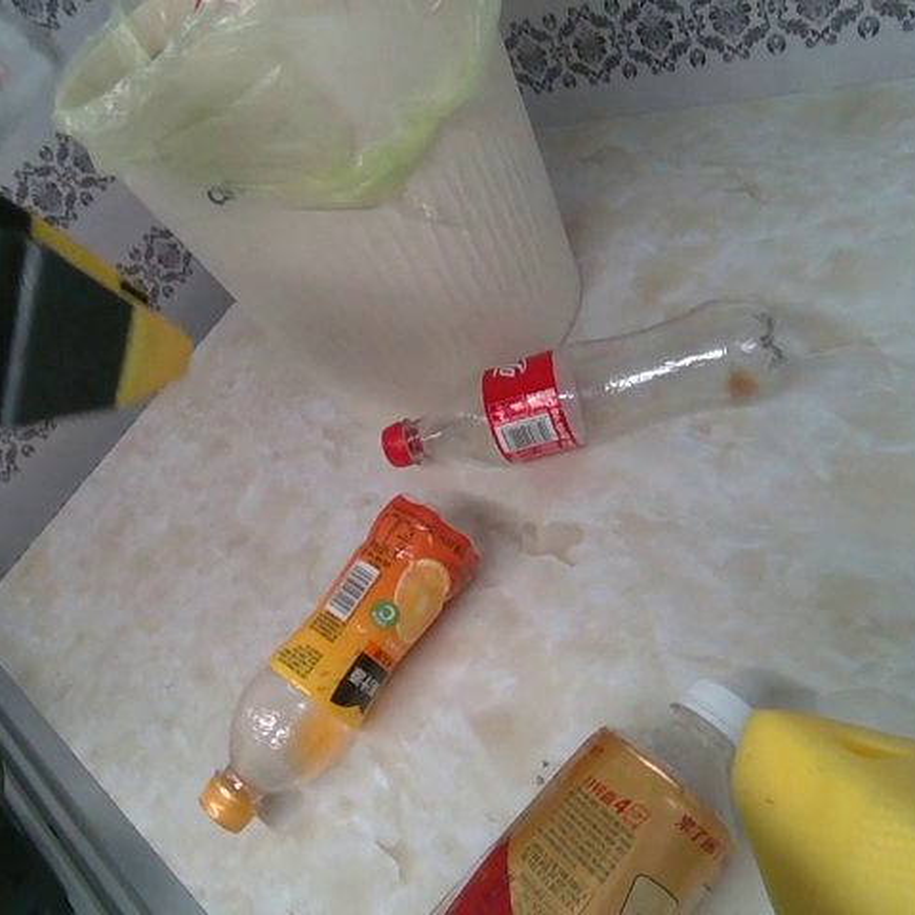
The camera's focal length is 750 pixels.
Question: Find the left/right offset of the white cap at (x=719, y=710) relative to the tips of the gripper.
Answer: 14.3 centimetres to the right.

Question: What is the remaining forward travel for the fingers to reach the bin at (x=403, y=248)?
Answer: 37.2 centimetres.

Question: How much reach is still needed along the approach axis to get level with the white cap at (x=719, y=710)?
Answer: 15.7 centimetres.

Question: Does aligning the hand with the bin at (x=403, y=248) involve moving right? Answer yes or no.
Answer: Yes.

